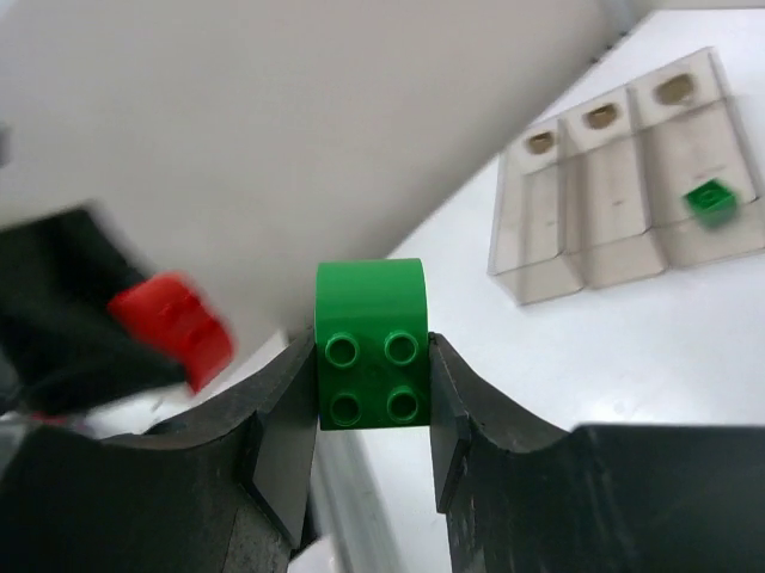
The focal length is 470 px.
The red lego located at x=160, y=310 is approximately 3 centimeters in width.
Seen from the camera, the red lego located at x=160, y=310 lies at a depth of 23 centimeters.
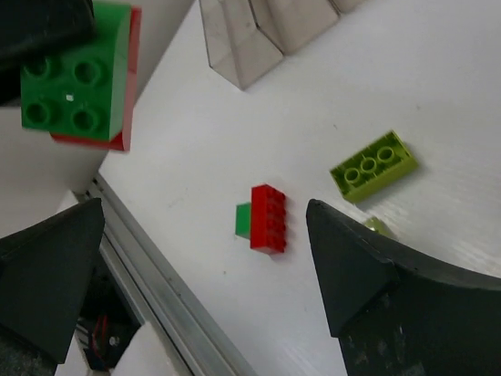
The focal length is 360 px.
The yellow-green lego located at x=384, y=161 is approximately 4 centimeters in width.
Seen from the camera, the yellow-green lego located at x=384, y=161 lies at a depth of 29 centimeters.
